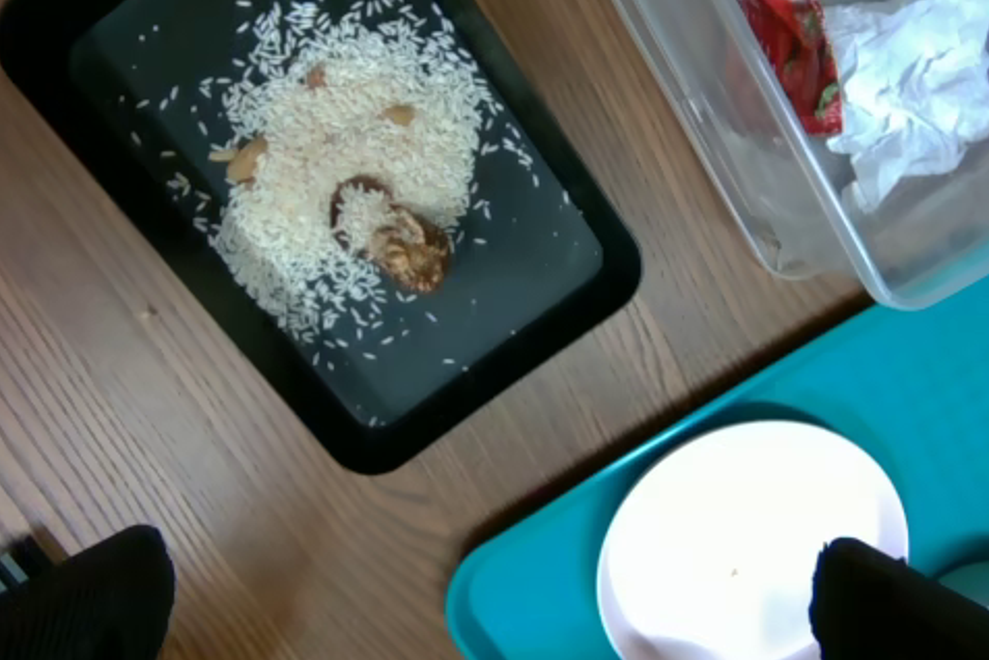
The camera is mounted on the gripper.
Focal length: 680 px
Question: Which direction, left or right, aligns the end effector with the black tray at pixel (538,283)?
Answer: Right, as far as I can tell.

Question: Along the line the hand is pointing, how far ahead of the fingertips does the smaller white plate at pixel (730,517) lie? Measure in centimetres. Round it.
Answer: The smaller white plate at pixel (730,517): 24 centimetres.

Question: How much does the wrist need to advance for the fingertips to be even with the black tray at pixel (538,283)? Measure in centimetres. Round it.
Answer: 27 centimetres from the fingertips.

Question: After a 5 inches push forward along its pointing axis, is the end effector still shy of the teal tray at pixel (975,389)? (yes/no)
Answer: yes

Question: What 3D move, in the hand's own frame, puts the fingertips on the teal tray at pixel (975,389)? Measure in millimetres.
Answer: Using the gripper's own axes, the move from the fingertips to the teal tray at pixel (975,389) is 287 millimetres to the right, 138 millimetres down and 273 millimetres forward.

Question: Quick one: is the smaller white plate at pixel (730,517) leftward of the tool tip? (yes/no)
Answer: no

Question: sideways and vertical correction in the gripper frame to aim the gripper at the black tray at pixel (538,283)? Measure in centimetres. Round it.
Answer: To center the black tray at pixel (538,283) on the tool axis, the gripper moves 2 centimetres to the right and 7 centimetres down.

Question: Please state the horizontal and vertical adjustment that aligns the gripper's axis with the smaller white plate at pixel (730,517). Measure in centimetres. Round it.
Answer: The alignment correction needed for the smaller white plate at pixel (730,517) in gripper coordinates is 14 centimetres to the right and 21 centimetres down.

